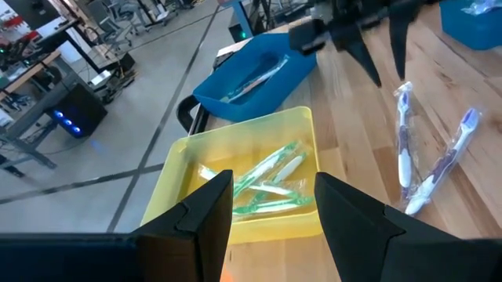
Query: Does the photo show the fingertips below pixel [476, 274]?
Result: no
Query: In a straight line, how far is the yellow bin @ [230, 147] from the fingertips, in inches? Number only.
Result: 14
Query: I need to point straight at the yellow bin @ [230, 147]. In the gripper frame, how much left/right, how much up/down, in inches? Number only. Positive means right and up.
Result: (-2, -4)
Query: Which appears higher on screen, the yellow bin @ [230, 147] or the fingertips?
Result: the yellow bin @ [230, 147]
